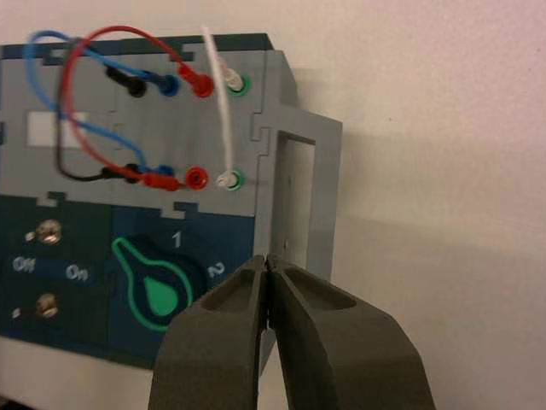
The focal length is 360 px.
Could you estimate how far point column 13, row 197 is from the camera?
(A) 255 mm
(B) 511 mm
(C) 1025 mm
(A)
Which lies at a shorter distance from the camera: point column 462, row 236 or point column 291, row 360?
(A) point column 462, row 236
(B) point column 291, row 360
(B)
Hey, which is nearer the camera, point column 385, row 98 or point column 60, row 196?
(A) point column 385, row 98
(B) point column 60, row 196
(B)
